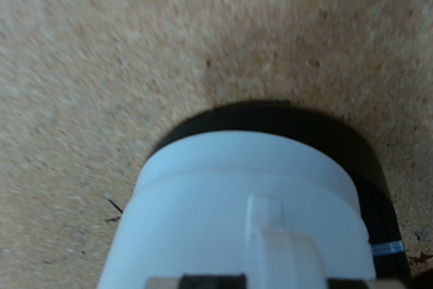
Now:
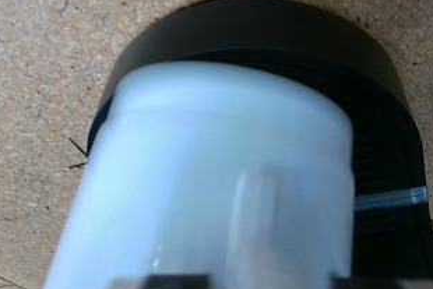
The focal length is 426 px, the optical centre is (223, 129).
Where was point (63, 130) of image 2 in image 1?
[104, 193]
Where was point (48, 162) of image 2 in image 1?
[88, 217]
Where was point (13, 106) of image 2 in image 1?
[65, 177]
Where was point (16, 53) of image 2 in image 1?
[73, 141]
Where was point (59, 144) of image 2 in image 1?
[100, 204]
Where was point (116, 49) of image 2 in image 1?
[154, 137]
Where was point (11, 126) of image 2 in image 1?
[61, 191]
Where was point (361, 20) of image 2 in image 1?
[344, 117]
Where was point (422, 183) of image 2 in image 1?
[398, 238]
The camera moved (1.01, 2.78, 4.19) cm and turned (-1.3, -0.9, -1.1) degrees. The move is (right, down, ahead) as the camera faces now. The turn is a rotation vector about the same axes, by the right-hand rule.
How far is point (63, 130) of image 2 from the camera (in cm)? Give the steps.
Match in image 1: (104, 193)
Lens distortion: small
With the camera's turn undone = (104, 193) rotated by (1.3, 0.9, 1.1) degrees = (110, 181)
Shift in y = 181 − 130 = 51 px
Pixels from centre = 181 − 129 = 52 px
Depth = (focal length × move down − pixels from centre × move ahead) ÷ shift = (426 × 2.78 − 52 × 4.19) ÷ 51 = (1184.28 − 217.88) ÷ 51 = 966.4 ÷ 51 = 18.9 cm
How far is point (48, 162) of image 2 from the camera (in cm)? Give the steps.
Match in image 1: (88, 217)
Lens distortion: small
With the camera's turn undone = (88, 217) rotated by (1.3, 0.9, 1.1) degrees = (94, 204)
Shift in x = 94 − 48 = 46 px
Pixels from centre = 94 − 223 = -129 px
Depth = (focal length × move right − pixels from centre × move ahead) ÷ shift = (426 × 1.01 − (-129) × 4.19) ÷ 46 = (430.26 − (-540.51)) ÷ 46 = 970.77 ÷ 46 = 21.1 cm
